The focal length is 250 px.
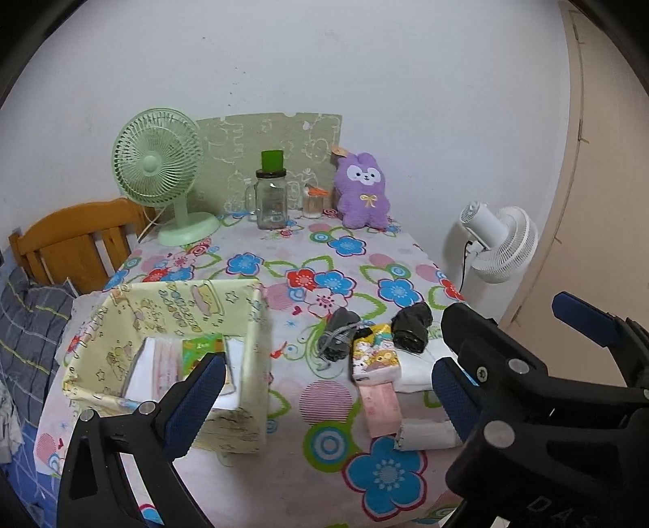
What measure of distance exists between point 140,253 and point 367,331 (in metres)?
0.55

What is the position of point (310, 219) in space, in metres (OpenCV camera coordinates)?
(-0.044, -0.167, 0.638)

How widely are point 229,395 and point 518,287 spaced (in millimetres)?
1424

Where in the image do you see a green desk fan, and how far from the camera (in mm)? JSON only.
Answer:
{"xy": [160, 174], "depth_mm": 372}

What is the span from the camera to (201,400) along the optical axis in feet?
0.28

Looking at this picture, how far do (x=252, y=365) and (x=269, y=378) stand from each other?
10.5cm

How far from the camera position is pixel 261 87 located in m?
0.48

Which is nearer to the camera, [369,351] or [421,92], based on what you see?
[369,351]

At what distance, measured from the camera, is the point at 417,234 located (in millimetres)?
831

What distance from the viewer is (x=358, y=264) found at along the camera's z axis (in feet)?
1.56

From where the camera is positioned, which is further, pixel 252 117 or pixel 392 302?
pixel 252 117

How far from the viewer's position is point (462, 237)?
0.87m

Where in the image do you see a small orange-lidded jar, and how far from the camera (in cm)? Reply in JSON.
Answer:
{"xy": [314, 203], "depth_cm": 62.5}

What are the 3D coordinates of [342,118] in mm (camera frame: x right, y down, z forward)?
(41, -446, 570)

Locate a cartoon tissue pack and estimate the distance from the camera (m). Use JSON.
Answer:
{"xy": [375, 359], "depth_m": 0.254}

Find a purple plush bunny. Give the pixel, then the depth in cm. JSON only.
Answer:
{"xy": [363, 191], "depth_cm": 58.2}

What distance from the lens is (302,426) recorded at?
224 millimetres

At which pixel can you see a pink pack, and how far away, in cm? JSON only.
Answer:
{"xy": [381, 408], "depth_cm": 23.5}

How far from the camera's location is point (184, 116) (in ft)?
1.10

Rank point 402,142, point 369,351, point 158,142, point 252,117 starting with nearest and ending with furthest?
point 369,351
point 158,142
point 252,117
point 402,142

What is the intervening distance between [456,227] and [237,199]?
0.77 metres

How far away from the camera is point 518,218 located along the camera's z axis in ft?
2.01

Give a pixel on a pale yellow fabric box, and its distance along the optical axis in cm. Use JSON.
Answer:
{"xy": [122, 325], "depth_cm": 22.6}
